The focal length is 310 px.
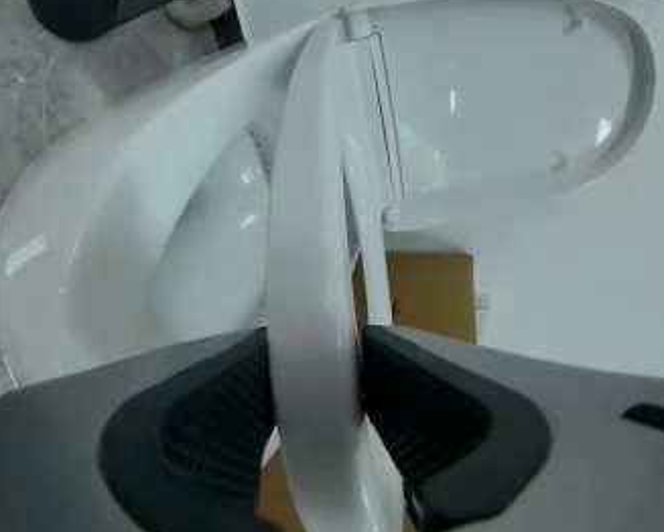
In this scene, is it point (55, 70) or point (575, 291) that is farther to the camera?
point (575, 291)

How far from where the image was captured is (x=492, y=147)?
0.478 meters

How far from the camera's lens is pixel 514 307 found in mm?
1041

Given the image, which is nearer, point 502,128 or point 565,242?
point 502,128

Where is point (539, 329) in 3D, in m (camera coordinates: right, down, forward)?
(0.782, 0.277, 1.089)

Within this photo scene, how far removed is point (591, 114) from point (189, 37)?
36.30 inches

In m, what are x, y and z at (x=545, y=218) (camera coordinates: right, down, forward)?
(0.608, -0.107, 0.780)

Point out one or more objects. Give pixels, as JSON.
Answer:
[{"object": "seat", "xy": [325, 252]}, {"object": "bowl", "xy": [106, 220]}]

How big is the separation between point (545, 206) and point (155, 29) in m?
1.100

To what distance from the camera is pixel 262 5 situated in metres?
0.566

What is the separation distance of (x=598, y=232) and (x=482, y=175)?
57.4cm

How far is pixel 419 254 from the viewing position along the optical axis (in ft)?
3.222

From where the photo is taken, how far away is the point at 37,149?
0.350 meters

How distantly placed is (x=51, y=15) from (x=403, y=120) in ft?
2.066

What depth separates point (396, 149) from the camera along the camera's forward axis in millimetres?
470

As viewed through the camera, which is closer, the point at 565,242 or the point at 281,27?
the point at 281,27

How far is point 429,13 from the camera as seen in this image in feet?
0.963

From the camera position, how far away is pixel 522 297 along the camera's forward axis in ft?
3.278
